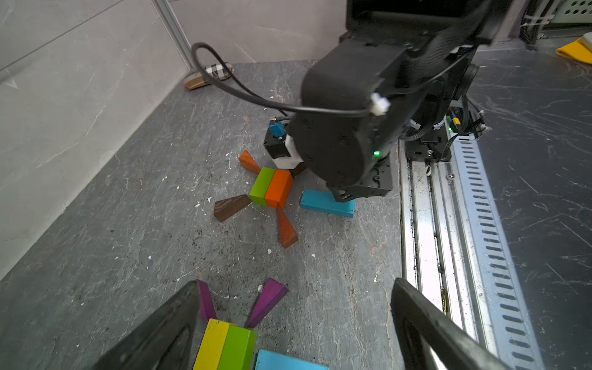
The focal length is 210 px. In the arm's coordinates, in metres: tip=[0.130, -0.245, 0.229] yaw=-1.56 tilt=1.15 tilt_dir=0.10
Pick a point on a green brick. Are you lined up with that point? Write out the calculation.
Green brick: at (266, 175)
Where the gripper would land if it went straight down: (328, 331)
Gap right in the image ≈ -0.091 m
Gap up in the image ≈ 0.222 m
Image right, in the arm's axes = (cos(yaw), sin(yaw)) = (cos(-1.56), sin(-1.56)) = (0.011, -1.000)
Image up, in the arm's axes = (-sin(yaw), cos(yaw)) = (1.000, 0.011)
Move = gap right * image right + gap up * image up = -0.091 * (0.011, -1.000) + 0.222 * (1.000, 0.011) = (0.221, 0.093) m
New position = tip + move = (0.130, -0.245) + (0.221, 0.093) = (0.351, -0.152) m
Length of the move = sqrt(0.221^2 + 0.093^2) = 0.240 m
Lined up (within 0.02 m)? 0.240 >= 0.02, so no
